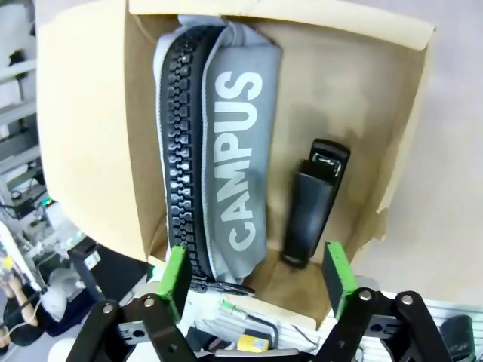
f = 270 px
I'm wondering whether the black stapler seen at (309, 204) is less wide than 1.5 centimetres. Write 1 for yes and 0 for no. 0
